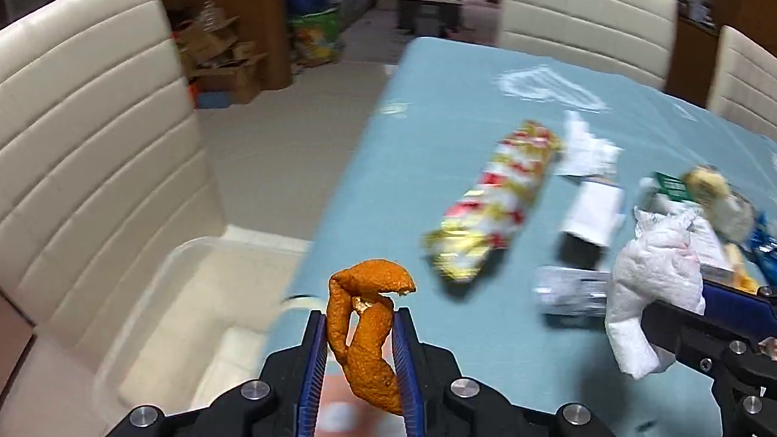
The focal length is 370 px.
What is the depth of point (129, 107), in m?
0.405
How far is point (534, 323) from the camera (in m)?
0.191
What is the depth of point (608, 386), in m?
0.156
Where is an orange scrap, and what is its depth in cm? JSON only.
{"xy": [357, 288], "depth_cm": 11.9}
